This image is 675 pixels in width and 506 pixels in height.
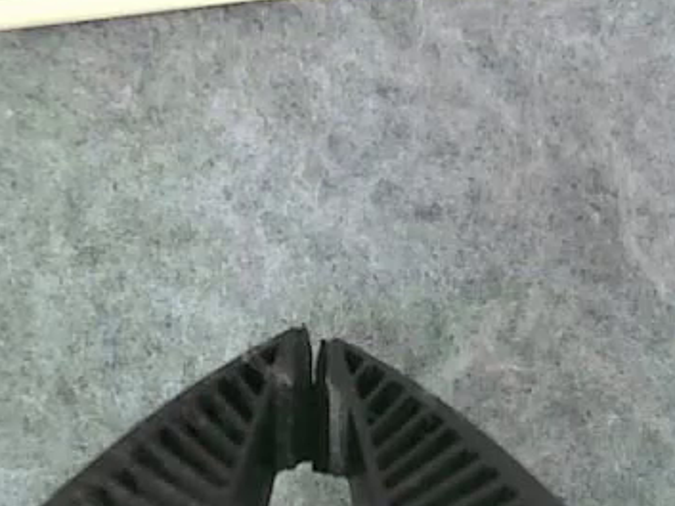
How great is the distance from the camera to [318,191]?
0.173 meters

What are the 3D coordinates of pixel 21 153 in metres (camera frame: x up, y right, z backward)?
(0.018, -0.058, -0.160)

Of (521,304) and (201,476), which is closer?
(201,476)

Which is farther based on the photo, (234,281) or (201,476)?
(234,281)

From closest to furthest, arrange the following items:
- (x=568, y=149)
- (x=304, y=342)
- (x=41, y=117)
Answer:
(x=304, y=342)
(x=41, y=117)
(x=568, y=149)

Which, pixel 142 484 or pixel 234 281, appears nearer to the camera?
pixel 142 484

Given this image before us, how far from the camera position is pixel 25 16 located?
164 millimetres

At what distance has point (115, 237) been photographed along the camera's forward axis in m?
0.162

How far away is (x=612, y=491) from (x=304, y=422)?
0.265 feet

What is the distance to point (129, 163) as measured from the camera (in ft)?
0.541

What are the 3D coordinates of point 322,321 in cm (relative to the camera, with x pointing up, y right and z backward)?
(-1.3, -0.3, -16.9)

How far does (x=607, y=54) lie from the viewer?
19.6 centimetres

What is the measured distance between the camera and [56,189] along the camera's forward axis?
0.161m

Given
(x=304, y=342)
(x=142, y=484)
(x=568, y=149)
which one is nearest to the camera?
(x=142, y=484)

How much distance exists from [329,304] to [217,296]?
0.86 inches

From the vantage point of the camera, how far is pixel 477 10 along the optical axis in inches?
7.48

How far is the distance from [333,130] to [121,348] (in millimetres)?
60

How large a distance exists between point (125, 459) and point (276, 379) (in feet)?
0.088

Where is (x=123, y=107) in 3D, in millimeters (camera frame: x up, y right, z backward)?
(28, -41, -167)

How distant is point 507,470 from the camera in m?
0.102

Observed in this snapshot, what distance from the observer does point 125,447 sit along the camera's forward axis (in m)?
0.106

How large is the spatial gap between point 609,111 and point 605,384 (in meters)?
0.061

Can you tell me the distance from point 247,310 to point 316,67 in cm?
5.2
